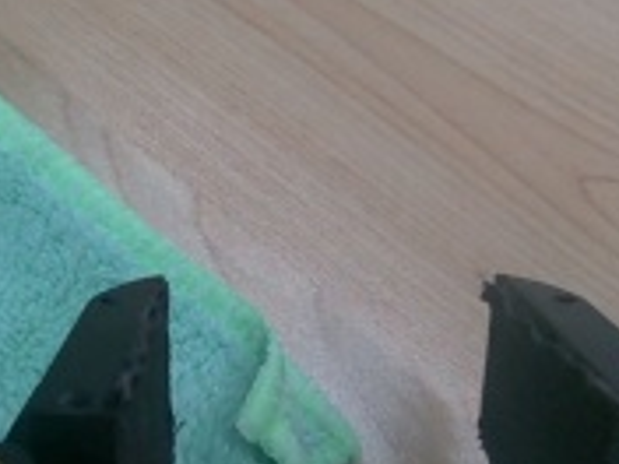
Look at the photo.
**What distance is point <518, 437> from the camera at, in inches? Tell me briefly.**
That's 3.5 inches.

**Depth to point <504, 356>, please. Report lengths in inches. Tell me briefly.**
Depth: 3.7 inches.

**How far away does point <568, 251> sit from the point where this was shot, in inches? Tell me briefly.**
The depth is 5.7 inches.

**Estimate the distance from the camera to point <473, 149>. Report lengths in inches. Tell me briefly.**
That's 6.0 inches.

**Is point <22, 342> located more distant from the camera compared to point <582, 117>? Yes or no?**
No

**Compute the depth of point <434, 61> in camera coordinates. Report lengths in inches. Tell me briefly.**
It's 6.4 inches away.

